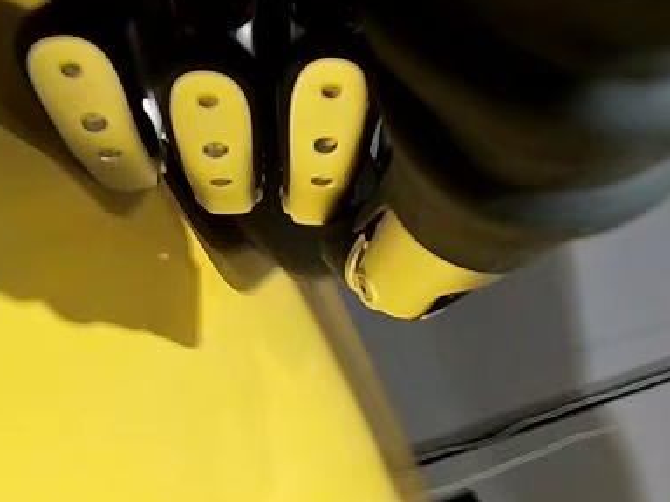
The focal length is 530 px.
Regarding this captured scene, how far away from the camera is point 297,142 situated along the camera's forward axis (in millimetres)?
88

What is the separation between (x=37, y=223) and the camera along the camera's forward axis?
10.4 cm

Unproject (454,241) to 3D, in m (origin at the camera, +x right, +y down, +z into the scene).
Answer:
(0.019, -0.001, 0.084)

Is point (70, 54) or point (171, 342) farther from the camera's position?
point (171, 342)

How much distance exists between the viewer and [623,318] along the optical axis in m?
0.753

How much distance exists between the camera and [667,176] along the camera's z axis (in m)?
0.066

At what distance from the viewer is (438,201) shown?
3.04 inches

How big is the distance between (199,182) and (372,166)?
0.109 ft

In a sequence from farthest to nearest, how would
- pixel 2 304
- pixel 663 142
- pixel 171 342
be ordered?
1. pixel 171 342
2. pixel 2 304
3. pixel 663 142

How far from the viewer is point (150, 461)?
11.0cm

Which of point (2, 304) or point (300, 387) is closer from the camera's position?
point (2, 304)

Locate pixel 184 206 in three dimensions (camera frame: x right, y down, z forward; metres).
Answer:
(-0.043, -0.013, 0.148)

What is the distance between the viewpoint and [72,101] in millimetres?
81

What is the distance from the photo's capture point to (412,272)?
0.325 feet

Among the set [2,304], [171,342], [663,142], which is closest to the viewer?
[663,142]

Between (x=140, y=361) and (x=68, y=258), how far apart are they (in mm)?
30

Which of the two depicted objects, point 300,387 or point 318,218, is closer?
point 318,218

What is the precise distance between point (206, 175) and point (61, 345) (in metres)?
0.048

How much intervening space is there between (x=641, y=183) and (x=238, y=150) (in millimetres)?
63

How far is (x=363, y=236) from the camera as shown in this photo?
10.4 cm

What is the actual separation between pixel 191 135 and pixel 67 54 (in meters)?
0.022

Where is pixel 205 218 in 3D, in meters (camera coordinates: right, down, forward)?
(-0.039, -0.010, 0.158)

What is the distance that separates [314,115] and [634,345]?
0.816m
